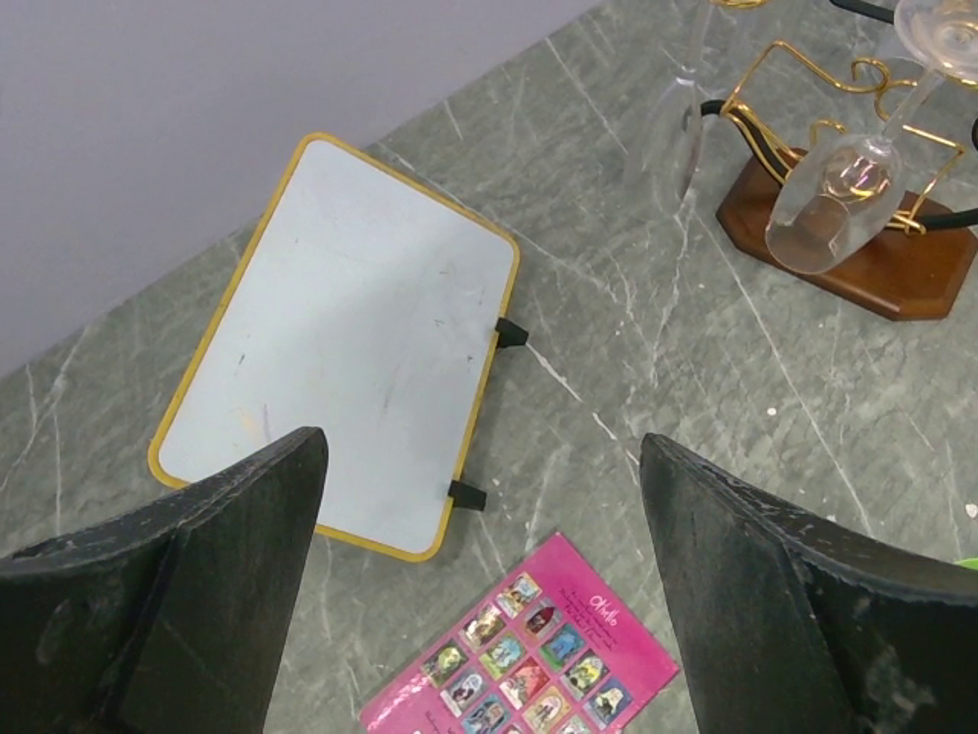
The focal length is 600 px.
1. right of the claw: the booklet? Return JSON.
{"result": true}
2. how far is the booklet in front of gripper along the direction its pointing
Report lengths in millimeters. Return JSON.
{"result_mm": 40}
